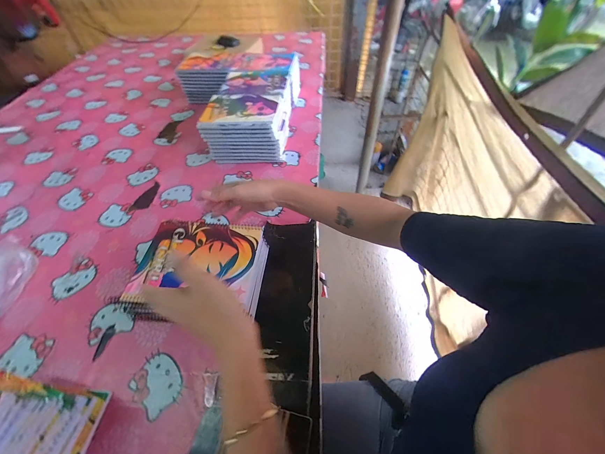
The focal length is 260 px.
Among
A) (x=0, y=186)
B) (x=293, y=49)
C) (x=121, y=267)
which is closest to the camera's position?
(x=121, y=267)

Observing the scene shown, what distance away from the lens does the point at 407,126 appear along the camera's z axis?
1963mm

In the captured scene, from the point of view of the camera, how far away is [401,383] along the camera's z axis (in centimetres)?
55.6

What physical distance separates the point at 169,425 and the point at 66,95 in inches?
53.82

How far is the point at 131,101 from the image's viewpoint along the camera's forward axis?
40.53 inches

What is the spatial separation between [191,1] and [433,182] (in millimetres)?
1585

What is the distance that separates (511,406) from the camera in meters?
0.19

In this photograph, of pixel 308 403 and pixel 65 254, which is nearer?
pixel 308 403

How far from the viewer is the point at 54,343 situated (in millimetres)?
456

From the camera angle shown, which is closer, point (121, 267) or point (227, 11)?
point (121, 267)

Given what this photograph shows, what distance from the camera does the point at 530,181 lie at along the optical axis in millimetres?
699

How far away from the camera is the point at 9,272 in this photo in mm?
528

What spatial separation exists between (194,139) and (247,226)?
50.1cm

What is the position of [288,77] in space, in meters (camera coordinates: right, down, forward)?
(-0.044, -0.482, 0.829)

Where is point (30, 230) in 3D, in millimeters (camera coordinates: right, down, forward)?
(-656, 9, 622)

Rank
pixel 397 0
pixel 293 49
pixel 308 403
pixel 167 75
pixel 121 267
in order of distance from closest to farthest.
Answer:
1. pixel 308 403
2. pixel 121 267
3. pixel 167 75
4. pixel 293 49
5. pixel 397 0

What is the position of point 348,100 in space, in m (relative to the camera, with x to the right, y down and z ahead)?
(0.329, -0.897, 1.833)

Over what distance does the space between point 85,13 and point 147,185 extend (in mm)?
1664

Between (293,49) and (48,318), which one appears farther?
(293,49)

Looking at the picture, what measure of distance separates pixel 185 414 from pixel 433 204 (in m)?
1.41

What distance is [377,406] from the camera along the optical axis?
51.4 centimetres

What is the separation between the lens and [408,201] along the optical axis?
1691 millimetres

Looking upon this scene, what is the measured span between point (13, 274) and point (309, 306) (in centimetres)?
61.5
